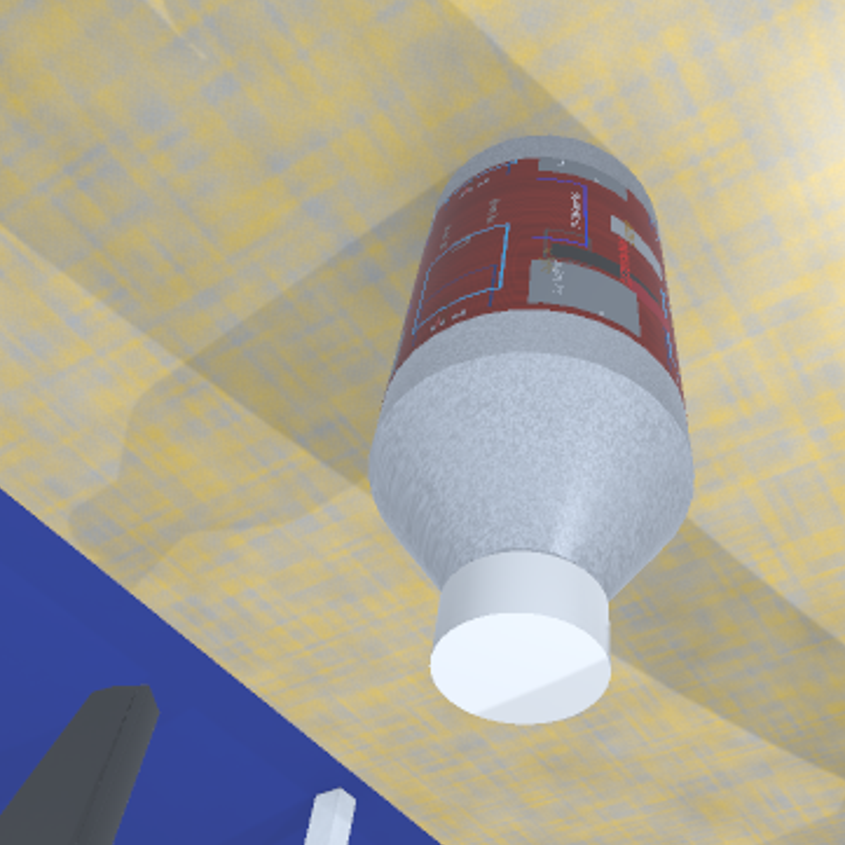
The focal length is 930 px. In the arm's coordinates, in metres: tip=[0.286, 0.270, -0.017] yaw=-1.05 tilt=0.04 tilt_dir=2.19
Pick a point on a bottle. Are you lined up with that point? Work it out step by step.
Bottle: pixel (534, 422)
Where the gripper would land: (528, 411)
Error right in the picture ≈ 0.001 m
Error up in the picture ≈ 0.000 m
Picture right, in the arm's axes = (cos(yaw), sin(yaw)) = (cos(-1.05), sin(-1.05)) = (0.498, -0.867)
Picture up, in the arm's axes = (-sin(yaw), cos(yaw)) = (0.867, 0.498)
Move = error right × picture right + error up × picture up = 0.001 × (0.498, -0.867) + 0.000 × (0.867, 0.498) = (0.000, -0.001) m
Goal = tip + move = (0.286, 0.270) + (0.000, -0.001) = (0.286, 0.269) m
Length of the move = √(0.000² + (-0.001)²) = 0.001 m
Lined up (within 0.02 m)? 0.001 < 0.02, so yes
